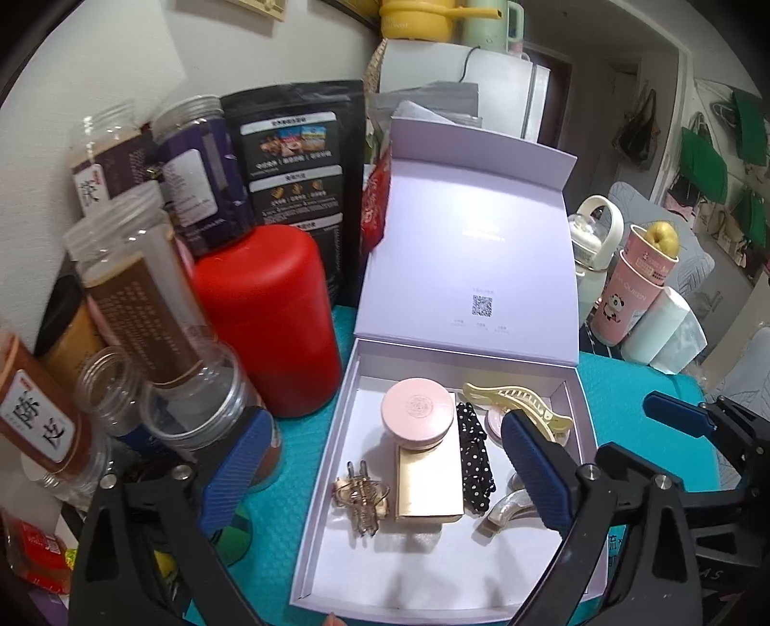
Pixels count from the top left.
Question: Tell me the x, y and z of the round pink compact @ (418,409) as seen from the camera, in centimeters, with x right, y forward, z up.
Answer: [2.4, 19.3, -5.6]

